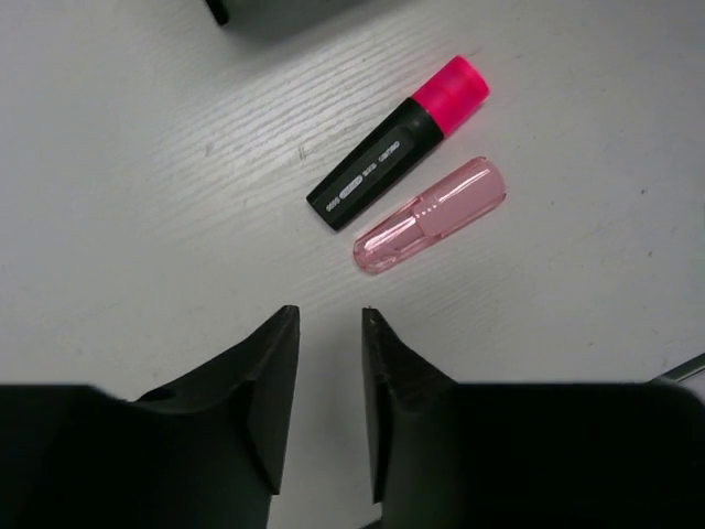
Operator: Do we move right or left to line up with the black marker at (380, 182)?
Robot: right
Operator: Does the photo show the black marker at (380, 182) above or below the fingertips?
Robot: above
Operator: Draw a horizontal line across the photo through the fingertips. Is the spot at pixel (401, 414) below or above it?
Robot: below
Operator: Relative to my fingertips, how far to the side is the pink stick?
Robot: 49 mm to the right
